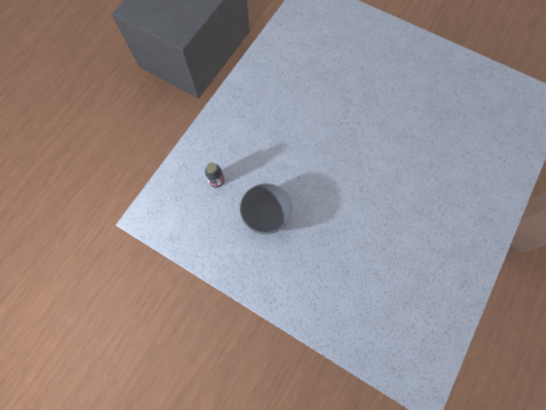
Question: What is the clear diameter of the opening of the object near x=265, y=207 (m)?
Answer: 0.148

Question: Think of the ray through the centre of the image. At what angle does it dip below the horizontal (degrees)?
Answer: 72

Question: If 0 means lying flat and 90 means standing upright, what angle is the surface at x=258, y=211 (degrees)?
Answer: 2

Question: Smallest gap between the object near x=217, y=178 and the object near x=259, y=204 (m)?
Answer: 0.095

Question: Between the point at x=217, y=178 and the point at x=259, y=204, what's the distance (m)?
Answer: 0.153

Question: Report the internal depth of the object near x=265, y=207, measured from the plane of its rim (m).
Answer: 0.067

